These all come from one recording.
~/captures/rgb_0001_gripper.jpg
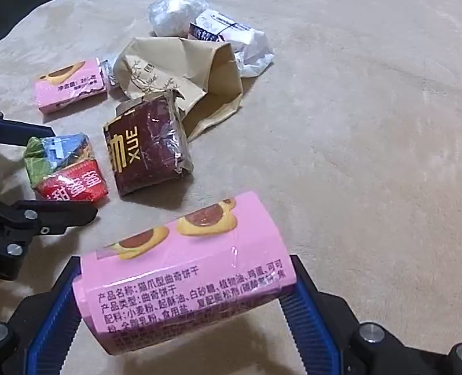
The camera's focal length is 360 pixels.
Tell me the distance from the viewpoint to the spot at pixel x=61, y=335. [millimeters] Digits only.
81
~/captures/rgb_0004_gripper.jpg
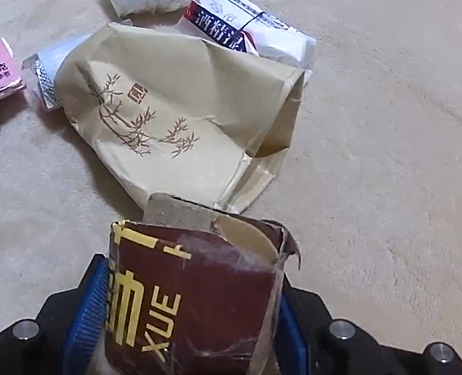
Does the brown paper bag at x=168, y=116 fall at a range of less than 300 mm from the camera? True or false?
true
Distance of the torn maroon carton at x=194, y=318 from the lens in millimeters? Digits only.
90
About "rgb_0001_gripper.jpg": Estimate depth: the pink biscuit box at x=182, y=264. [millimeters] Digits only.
99
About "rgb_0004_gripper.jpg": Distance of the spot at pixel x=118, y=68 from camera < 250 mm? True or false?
true
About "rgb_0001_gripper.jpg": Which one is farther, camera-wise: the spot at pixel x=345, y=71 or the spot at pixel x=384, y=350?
spot at pixel x=345, y=71
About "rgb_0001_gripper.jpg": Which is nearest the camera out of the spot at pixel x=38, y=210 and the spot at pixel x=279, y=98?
spot at pixel x=38, y=210
